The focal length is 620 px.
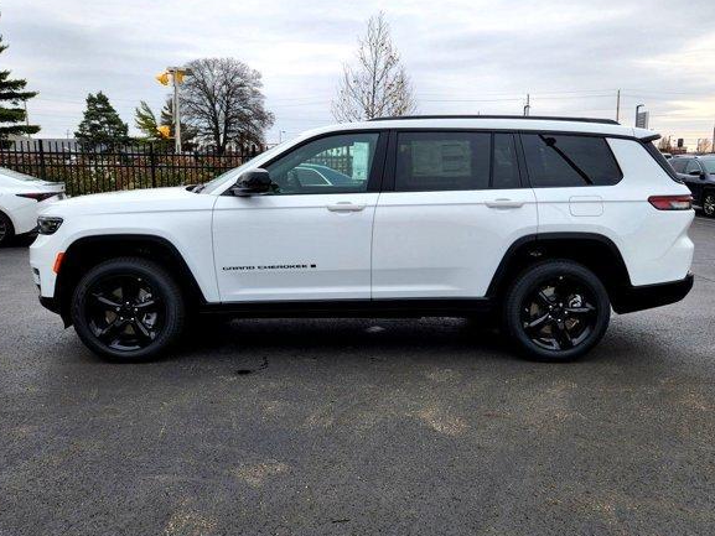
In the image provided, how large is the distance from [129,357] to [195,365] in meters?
0.50

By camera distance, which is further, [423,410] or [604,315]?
[604,315]

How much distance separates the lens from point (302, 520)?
2683mm

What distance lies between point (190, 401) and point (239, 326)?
1.95 m

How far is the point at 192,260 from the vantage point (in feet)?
15.0

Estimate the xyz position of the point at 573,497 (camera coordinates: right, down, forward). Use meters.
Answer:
(1.00, 1.07, 2.87)

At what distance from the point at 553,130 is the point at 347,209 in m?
1.73

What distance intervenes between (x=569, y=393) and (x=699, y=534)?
160 centimetres

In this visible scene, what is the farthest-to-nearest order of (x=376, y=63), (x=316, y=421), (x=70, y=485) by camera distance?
(x=376, y=63) > (x=316, y=421) > (x=70, y=485)

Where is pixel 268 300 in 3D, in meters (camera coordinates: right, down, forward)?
(-0.67, 0.24, 4.64)

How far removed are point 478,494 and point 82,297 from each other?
3245 mm

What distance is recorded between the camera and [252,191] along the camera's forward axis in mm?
4455

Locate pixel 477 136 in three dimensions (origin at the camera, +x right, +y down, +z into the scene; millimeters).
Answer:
(921, -1008, 4727)

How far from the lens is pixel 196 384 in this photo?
4.31 meters

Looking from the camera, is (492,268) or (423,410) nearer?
(423,410)

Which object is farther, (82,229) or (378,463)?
(82,229)

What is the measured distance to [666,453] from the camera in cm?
330

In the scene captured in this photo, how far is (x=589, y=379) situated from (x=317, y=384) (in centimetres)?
195

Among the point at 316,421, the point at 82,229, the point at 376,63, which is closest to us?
the point at 316,421

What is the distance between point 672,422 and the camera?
12.1ft

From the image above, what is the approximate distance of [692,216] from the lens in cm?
467

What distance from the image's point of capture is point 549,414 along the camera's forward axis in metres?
3.81

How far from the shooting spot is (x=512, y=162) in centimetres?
470
